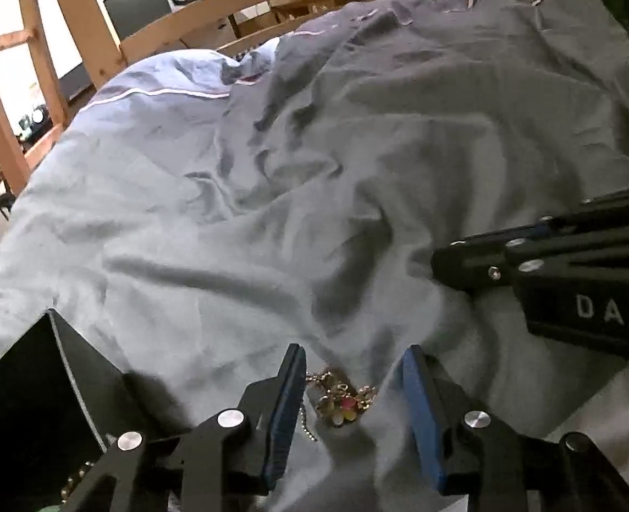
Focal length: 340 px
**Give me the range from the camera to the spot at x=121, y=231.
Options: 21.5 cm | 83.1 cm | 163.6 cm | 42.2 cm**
21.5 cm

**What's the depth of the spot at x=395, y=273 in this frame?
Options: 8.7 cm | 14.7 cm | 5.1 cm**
14.7 cm

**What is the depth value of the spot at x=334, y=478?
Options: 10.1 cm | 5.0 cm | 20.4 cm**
10.1 cm

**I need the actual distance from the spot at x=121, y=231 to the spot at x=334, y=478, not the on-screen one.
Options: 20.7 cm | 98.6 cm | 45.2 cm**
20.7 cm

